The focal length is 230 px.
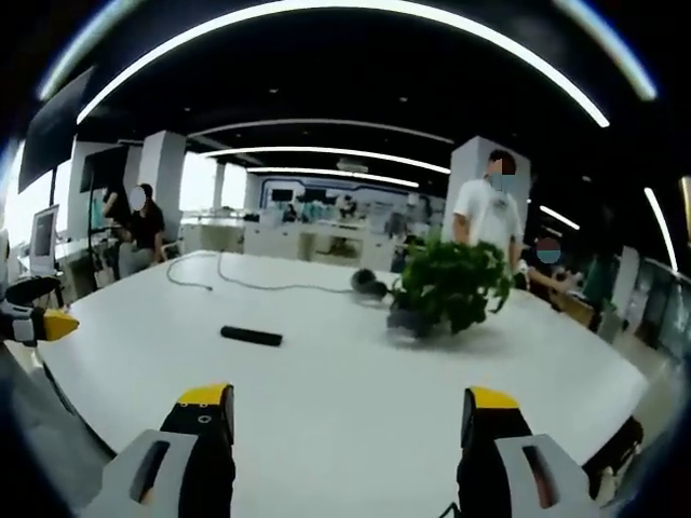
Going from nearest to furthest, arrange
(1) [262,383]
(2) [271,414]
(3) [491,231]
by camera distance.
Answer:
1. (2) [271,414]
2. (1) [262,383]
3. (3) [491,231]

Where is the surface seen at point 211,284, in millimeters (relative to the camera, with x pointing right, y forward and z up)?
(-498, 739, -18)

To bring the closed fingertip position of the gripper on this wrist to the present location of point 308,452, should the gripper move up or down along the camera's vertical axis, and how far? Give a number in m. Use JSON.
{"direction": "down", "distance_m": 0.173}

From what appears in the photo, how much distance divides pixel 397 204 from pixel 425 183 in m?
0.836

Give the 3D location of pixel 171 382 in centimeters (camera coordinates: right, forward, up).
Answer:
(-30.6, 28.2, -18.1)

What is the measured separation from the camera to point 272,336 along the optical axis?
48.5 cm

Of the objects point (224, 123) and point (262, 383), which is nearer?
point (262, 383)

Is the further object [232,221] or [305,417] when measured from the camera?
[232,221]

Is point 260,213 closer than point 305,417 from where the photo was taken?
No

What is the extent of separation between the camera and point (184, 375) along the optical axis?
31.1cm

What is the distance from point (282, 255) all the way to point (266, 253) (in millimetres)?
214

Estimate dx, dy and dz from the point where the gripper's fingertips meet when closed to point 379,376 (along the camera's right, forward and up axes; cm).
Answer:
(5.4, 28.5, -13.3)

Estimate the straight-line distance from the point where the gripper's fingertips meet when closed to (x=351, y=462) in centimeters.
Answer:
20.8

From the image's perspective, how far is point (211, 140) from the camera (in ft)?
11.256

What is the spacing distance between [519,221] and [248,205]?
17.041 ft

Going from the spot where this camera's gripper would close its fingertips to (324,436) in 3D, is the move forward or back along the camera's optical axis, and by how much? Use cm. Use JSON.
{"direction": "forward", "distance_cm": 13.8}

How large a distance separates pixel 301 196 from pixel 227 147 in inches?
83.56

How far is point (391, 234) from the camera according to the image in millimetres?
3150

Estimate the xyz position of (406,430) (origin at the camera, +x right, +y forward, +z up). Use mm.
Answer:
(93, 286, -231)

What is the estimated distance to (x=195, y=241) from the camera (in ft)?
8.590

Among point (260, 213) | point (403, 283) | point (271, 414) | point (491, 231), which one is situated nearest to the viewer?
point (271, 414)

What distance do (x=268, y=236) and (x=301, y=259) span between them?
0.526 metres

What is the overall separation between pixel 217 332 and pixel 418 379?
0.455 metres

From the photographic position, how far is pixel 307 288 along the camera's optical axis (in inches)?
32.81

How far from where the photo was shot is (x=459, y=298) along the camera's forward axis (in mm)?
531

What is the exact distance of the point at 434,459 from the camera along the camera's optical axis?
229 mm

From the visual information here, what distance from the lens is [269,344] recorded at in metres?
0.465
